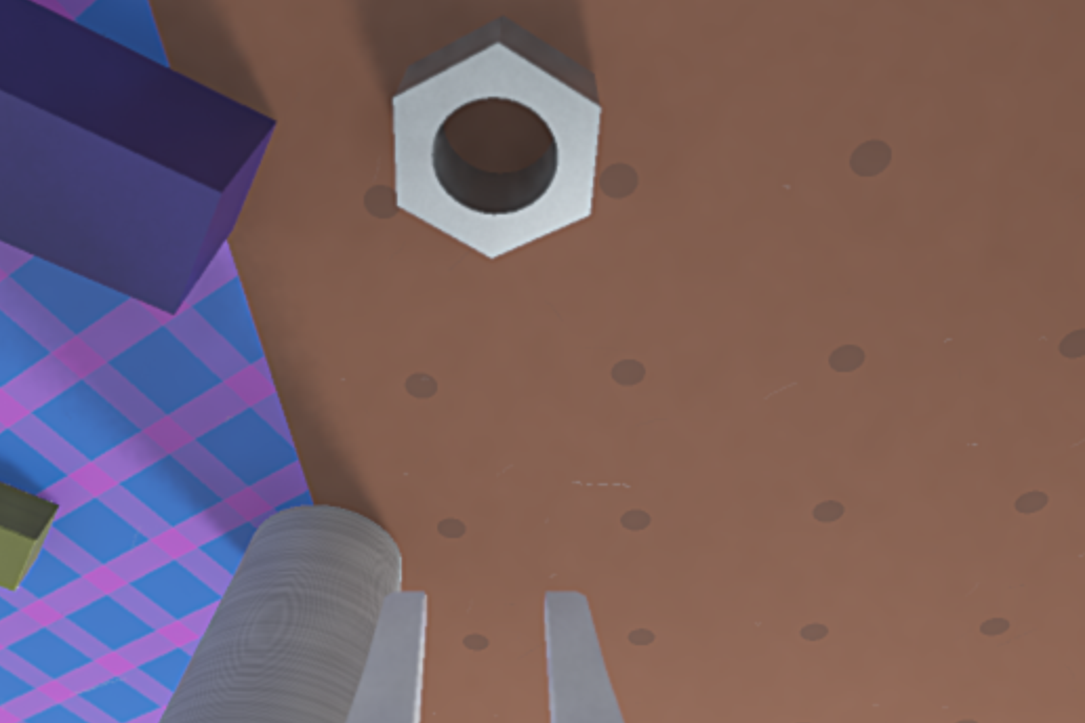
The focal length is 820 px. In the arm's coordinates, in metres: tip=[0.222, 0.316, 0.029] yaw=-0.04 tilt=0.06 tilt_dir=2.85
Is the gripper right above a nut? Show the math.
Nut: at (478, 192)
Going straight down, the gripper lands at: (511, 242)
Gap right in the image: about -0.007 m
Gap up in the image: about 0.018 m
Image right, in the arm's axes = (cos(yaw), sin(yaw)) = (cos(-0.04), sin(-0.04)) = (0.999, -0.040)
Image up, in the arm's axes = (-sin(yaw), cos(yaw)) = (0.040, 0.999)
Move = gap right * image right + gap up * image up = -0.007 * (0.999, -0.040) + 0.018 * (0.040, 0.999) = (-0.006, 0.018) m
Target = tip + move = (0.222, 0.316) + (-0.006, 0.018) = (0.216, 0.334) m
Length of the move = sqrt((-0.006)^2 + 0.018^2) = 0.019 m
Lined up (within 0.02 m)? 0.019 < 0.02, so yes
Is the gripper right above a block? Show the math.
Block: at (24, 118)
Going straight down, the gripper lands at: (511, 242)
Gap right in the image: about -0.084 m
Gap up in the image: about 0.041 m
Image right, in the arm's axes = (cos(yaw), sin(yaw)) = (cos(-0.04), sin(-0.04)) = (0.999, -0.040)
Image up, in the arm's axes = (-sin(yaw), cos(yaw)) = (0.040, 0.999)
Move = gap right * image right + gap up * image up = -0.084 * (0.999, -0.040) + 0.041 * (0.040, 0.999) = (-0.082, 0.044) m
Target = tip + move = (0.222, 0.316) + (-0.082, 0.044) = (0.140, 0.360) m
Length of the move = sqrt((-0.082)^2 + 0.044^2) = 0.093 m
Lined up (within 0.02 m)? 0.093 >= 0.02, so no
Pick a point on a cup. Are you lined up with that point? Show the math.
Cup: at (280, 652)
Going straight down, the gripper lands at: (511, 242)
Gap right in the image: about -0.051 m
Gap up in the image: about -0.086 m
Image right, in the arm's axes = (cos(yaw), sin(yaw)) = (cos(-0.04), sin(-0.04)) = (0.999, -0.040)
Image up, in the arm's axes = (-sin(yaw), cos(yaw)) = (0.040, 0.999)
Move = gap right * image right + gap up * image up = -0.051 * (0.999, -0.040) + (-0.086) * (0.040, 0.999) = (-0.054, -0.084) m
Target = tip + move = (0.222, 0.316) + (-0.054, -0.084) = (0.168, 0.232) m
Length of the move = sqrt((-0.054)^2 + (-0.084)^2) = 0.100 m
Lined up (within 0.02 m)? 0.100 >= 0.02, so no
